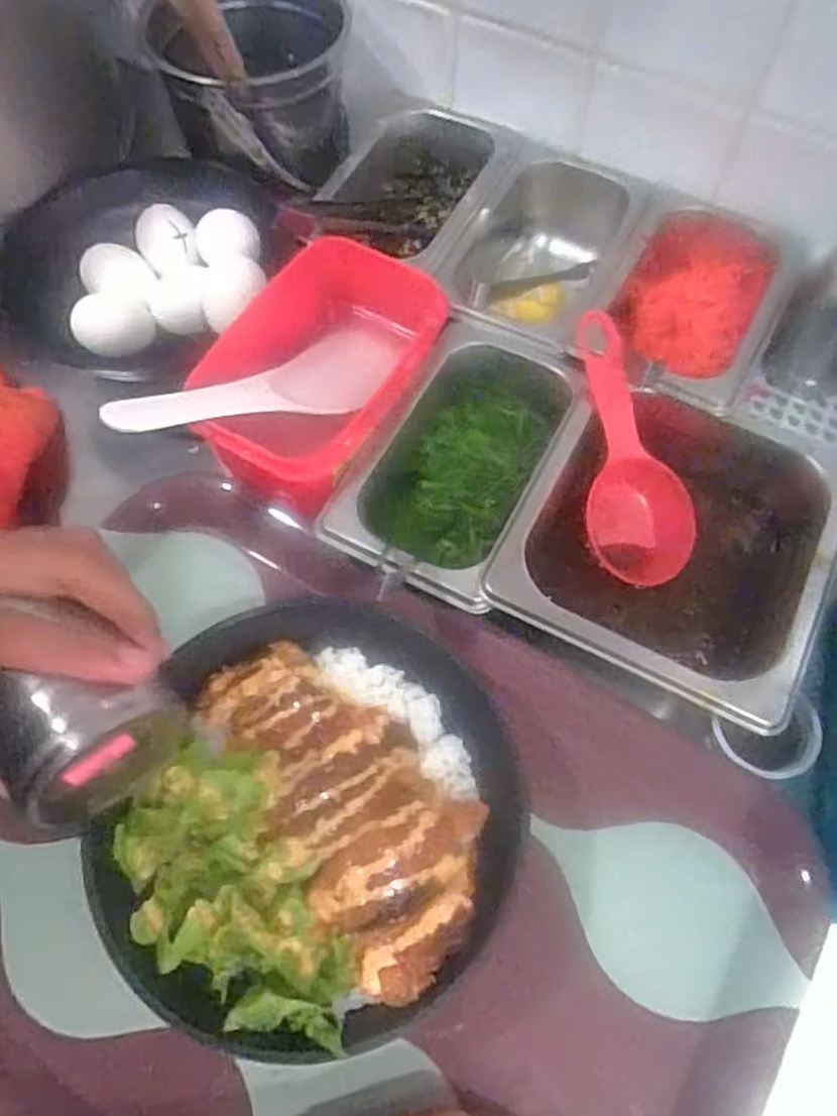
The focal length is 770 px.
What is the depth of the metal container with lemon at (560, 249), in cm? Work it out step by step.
Edges: (579, 160), (500, 328)
Real size ≈ 12.9 cm
Size in the image = √((579 − 500)² + (328 − 160)²) = 186 px
Distance = focal length × real size ÷ size in the image = 770 × 12.9 ÷ 186 = 53.4 cm
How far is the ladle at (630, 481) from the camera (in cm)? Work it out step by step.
Edges: (610, 316), (622, 582)
Real size ≈ 15.4 cm
Size in the image = √((622 − 610)² + (582 − 316)²) = 266 px
Distance = focal length × real size ÷ size in the image = 770 × 15.4 ÷ 266 = 44.6 cm
